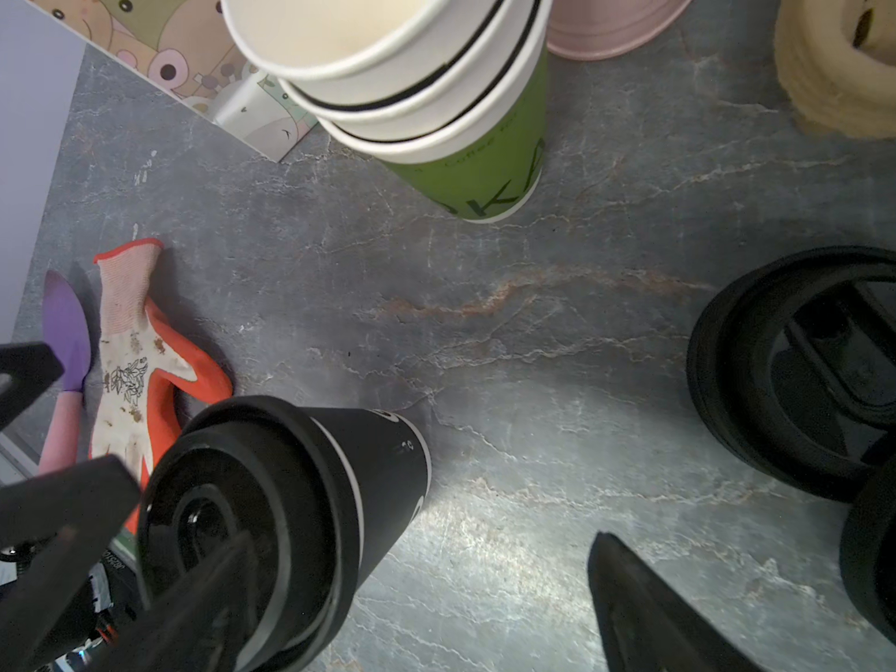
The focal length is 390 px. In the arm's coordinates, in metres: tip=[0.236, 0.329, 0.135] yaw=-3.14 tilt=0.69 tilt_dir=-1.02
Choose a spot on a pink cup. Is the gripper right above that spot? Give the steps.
Pink cup: pixel (597, 30)
Spot straight below the gripper: (510, 465)
Gap right in the picture ≈ 0.049 m
Gap up in the picture ≈ 0.200 m
Picture right, in the arm's axes = (cos(yaw), sin(yaw)) = (cos(-3.14), sin(-3.14)) = (-1.000, -0.002)
Picture up, in the arm's axes = (-sin(yaw), cos(yaw)) = (0.002, -1.000)
Move = gap right * picture right + gap up * picture up = 0.049 * (-1.000, -0.002) + 0.200 * (0.002, -1.000) = (-0.049, -0.200) m
New position = tip + move = (0.236, 0.329) + (-0.049, -0.200) = (0.187, 0.129) m
Length of the move = sqrt((-0.049)^2 + (-0.200)^2) = 0.206 m
Lined up (within 0.02 m)? 0.206 >= 0.02, so no
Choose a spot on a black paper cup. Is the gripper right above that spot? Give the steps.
Black paper cup: pixel (316, 480)
Spot straight below the gripper: (510, 465)
Gap right in the picture ≈ -0.037 m
Gap up in the picture ≈ 0.012 m, after correcting for the viewing angle (in raw pixels, the point is below the landing spot)
Picture right, in the arm's axes = (cos(yaw), sin(yaw)) = (cos(-3.14), sin(-3.14)) = (-1.000, -0.002)
Picture up, in the arm's axes = (-sin(yaw), cos(yaw)) = (0.002, -1.000)
Move = gap right * picture right + gap up * picture up = -0.037 * (-1.000, -0.002) + 0.012 * (0.002, -1.000) = (0.037, -0.012) m
New position = tip + move = (0.236, 0.329) + (0.037, -0.012) = (0.273, 0.317) m
Length of the move = sqrt(0.037^2 + (-0.012)^2) = 0.039 m
Lined up (within 0.02 m)? 0.039 >= 0.02, so no
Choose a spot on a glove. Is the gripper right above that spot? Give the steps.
Glove: pixel (154, 362)
Spot straight below the gripper: (510, 465)
Gap right in the picture ≈ -0.257 m
Gap up in the picture ≈ 0.052 m
Picture right, in the arm's axes = (cos(yaw), sin(yaw)) = (cos(-3.14), sin(-3.14)) = (-1.000, -0.002)
Picture up, in the arm's axes = (-sin(yaw), cos(yaw)) = (0.002, -1.000)
Move = gap right * picture right + gap up * picture up = -0.257 * (-1.000, -0.002) + 0.052 * (0.002, -1.000) = (0.257, -0.051) m
New position = tip + move = (0.236, 0.329) + (0.257, -0.051) = (0.493, 0.278) m
Length of the move = sqrt(0.257^2 + (-0.051)^2) = 0.262 m
Lined up (within 0.02 m)? 0.262 >= 0.02, so no
